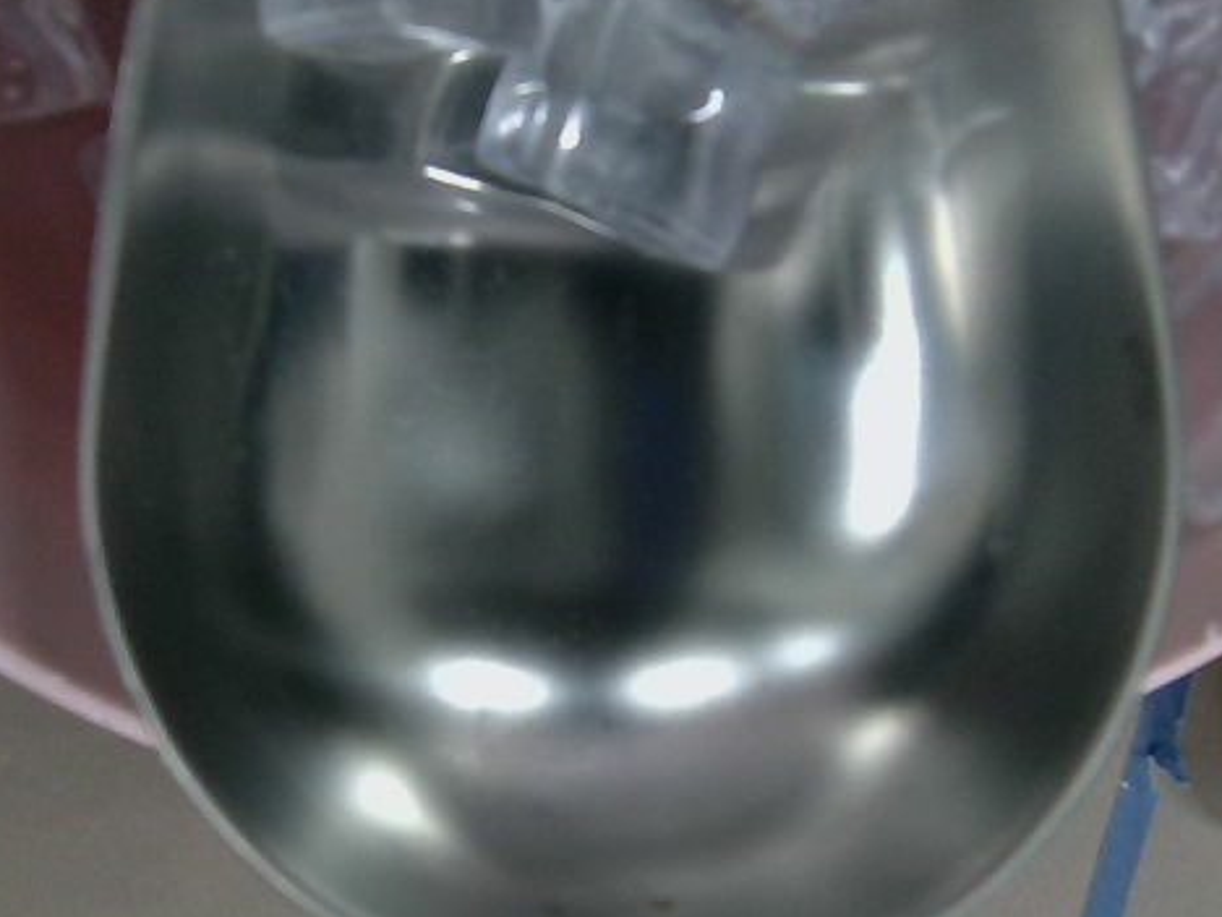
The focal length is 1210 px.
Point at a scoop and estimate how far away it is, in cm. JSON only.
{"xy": [625, 623], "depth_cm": 13.4}
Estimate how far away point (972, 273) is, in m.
0.12
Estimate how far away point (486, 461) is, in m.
0.14
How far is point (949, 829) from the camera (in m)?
0.12
